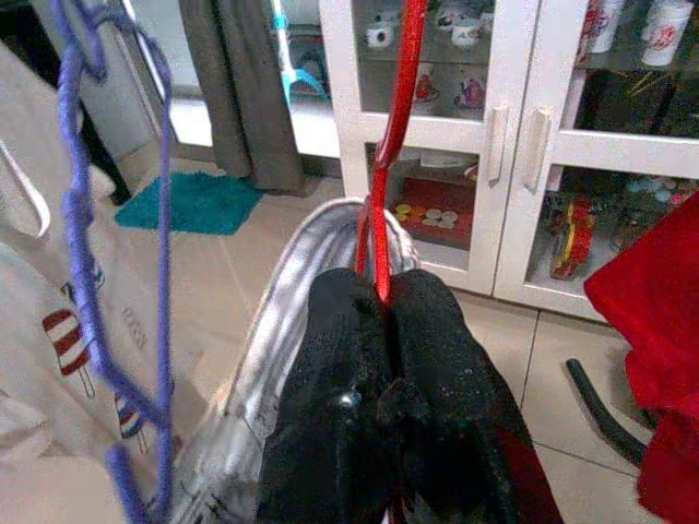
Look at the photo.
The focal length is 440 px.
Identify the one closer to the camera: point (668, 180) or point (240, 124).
point (668, 180)

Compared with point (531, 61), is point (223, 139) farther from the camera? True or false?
true

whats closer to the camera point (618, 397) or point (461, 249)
point (618, 397)

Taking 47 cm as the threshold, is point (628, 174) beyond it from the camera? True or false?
true

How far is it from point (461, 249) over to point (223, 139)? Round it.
around 79 cm

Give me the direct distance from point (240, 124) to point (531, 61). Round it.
around 90 cm

